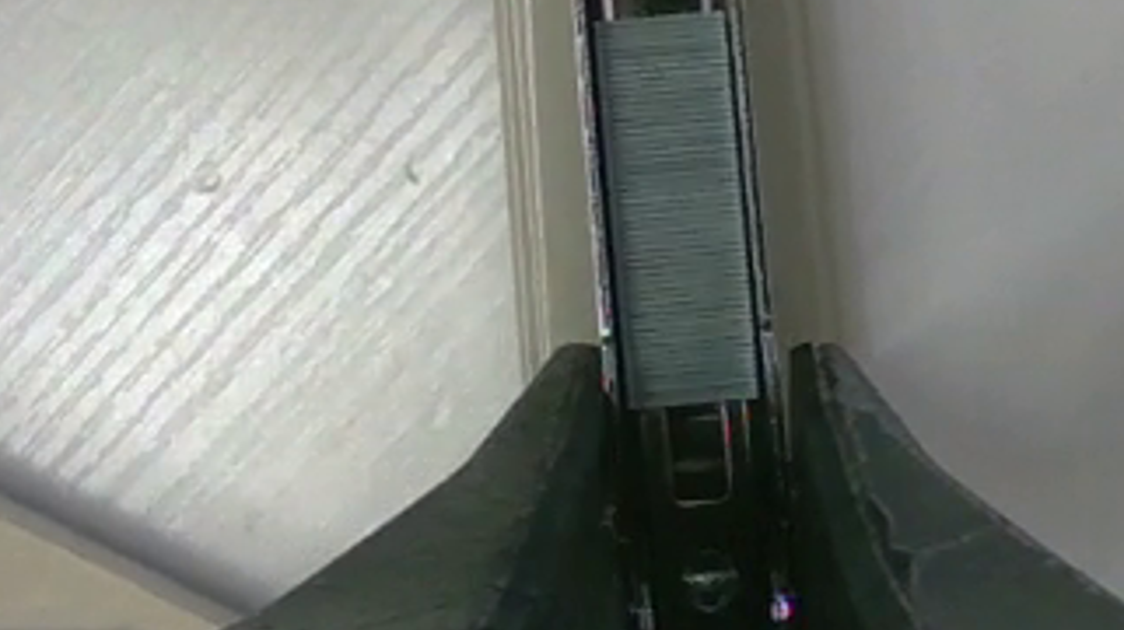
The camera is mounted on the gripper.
Input: Tell me how long the grey staple strip at <656, 57> is, end to end. Give it in cm. Reply in plain English.
Output: I'd say 3.4 cm.
Input: How wide is the grey staple strip at <656, 57>, so I know how far to open the claw? Give it in cm. Reply in plain English.
Output: 1.2 cm
Input: Report the depth value at the grey staple strip at <656, 57>. Give it in cm. Reply in plain English.
Output: I'd estimate 13.5 cm.
